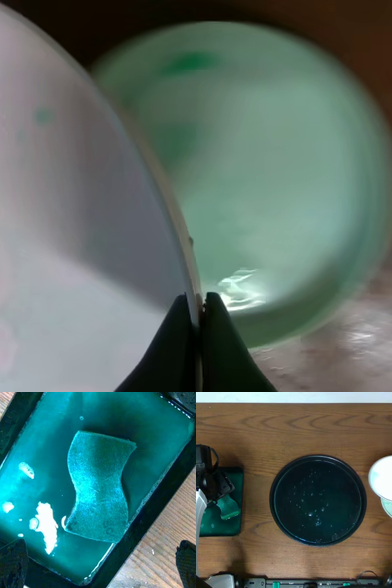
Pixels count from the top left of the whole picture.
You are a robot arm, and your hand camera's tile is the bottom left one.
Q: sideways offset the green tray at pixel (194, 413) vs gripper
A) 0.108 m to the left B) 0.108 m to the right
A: B
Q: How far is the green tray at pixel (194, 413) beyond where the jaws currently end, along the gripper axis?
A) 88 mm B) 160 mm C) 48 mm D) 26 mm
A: B
